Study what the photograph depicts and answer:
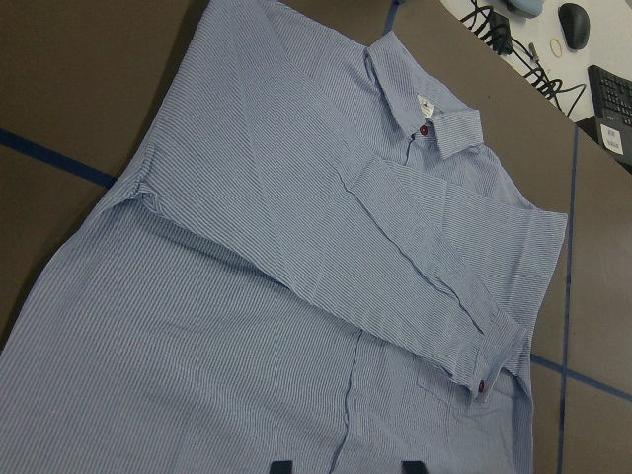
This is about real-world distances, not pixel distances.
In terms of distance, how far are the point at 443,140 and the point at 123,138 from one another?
0.345 m

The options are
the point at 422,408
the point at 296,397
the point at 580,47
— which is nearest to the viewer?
the point at 296,397

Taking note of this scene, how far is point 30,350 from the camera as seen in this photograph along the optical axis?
286 millimetres

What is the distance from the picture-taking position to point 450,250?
20.45 inches

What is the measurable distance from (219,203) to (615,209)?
0.722 meters

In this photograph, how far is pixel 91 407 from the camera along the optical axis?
301 millimetres

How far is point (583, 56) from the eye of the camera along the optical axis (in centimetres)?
105.0

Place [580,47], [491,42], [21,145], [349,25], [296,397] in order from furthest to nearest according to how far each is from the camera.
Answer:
[580,47], [491,42], [349,25], [296,397], [21,145]

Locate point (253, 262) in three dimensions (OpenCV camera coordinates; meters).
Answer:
(-0.051, 0.018, 0.369)

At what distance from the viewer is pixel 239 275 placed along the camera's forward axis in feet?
1.226

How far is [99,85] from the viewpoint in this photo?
13.36 inches

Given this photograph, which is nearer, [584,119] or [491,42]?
[491,42]

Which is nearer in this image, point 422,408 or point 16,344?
point 16,344

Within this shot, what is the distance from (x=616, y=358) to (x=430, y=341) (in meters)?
0.419

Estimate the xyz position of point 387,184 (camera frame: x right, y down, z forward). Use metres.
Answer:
(0.074, -0.058, 0.481)

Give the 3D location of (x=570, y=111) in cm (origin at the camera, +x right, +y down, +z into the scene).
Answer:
(53.2, -27.0, 96.1)

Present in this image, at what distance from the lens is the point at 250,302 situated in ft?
1.228

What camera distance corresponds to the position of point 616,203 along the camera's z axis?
2.586 ft

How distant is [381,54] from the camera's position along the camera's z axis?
1.634 ft

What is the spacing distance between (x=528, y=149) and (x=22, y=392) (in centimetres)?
65.4

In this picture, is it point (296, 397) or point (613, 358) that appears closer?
point (296, 397)

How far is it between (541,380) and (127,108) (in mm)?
564

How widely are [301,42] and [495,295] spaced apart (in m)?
0.359
